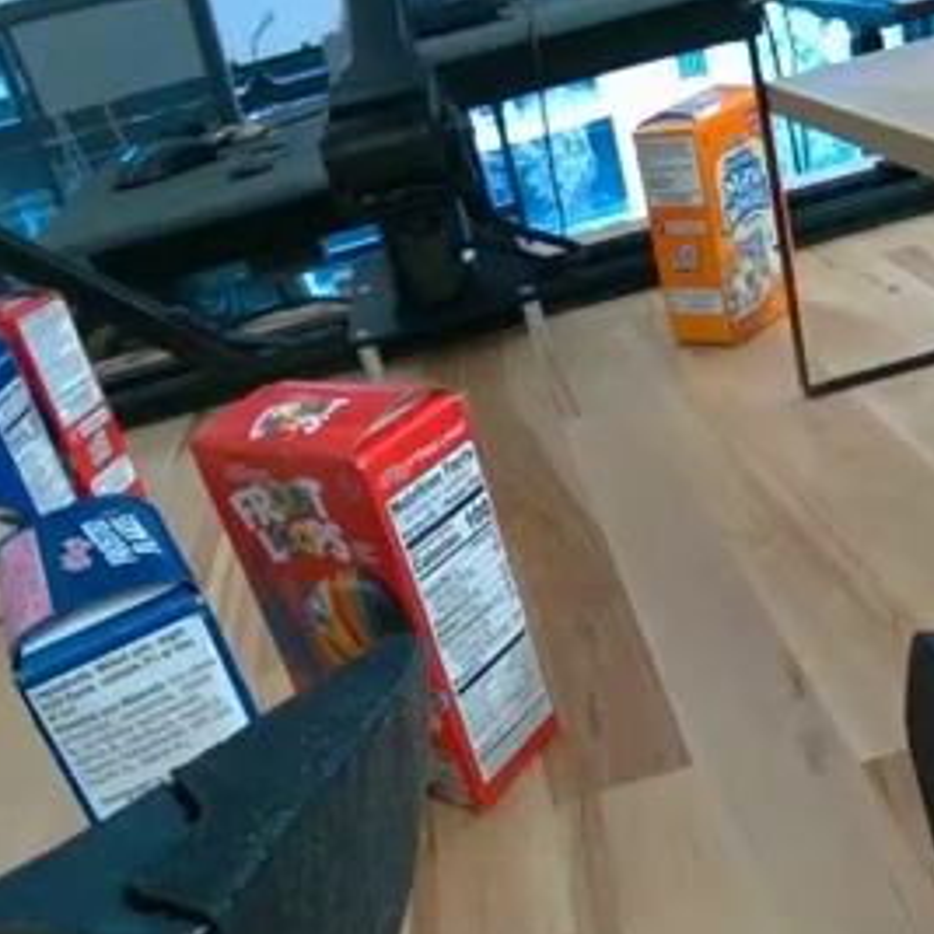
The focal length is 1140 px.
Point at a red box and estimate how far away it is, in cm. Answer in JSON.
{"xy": [337, 463], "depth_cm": 28.9}
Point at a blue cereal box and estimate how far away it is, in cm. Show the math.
Location: (138, 697)
Edge pixels: (22, 693), (203, 602)
Apparent size = sqrt((203 - 22)^2 + (693 - 602)^2) = 203 px
True size: about 3.9 cm
Depth = focal length * true size / apparent size = 1140 * 3.9 / 203 = 21.9 cm
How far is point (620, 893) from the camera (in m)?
0.30
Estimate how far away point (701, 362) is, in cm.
61.7
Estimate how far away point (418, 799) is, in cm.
10.0
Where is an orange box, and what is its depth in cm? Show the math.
Location: (704, 169)
Edge pixels: (695, 100), (737, 342)
Apparent size = sqrt((737 - 695)^2 + (342 - 100)^2) = 246 px
True size: about 12.8 cm
Depth = focal length * true size / apparent size = 1140 * 12.8 / 246 = 59.3 cm
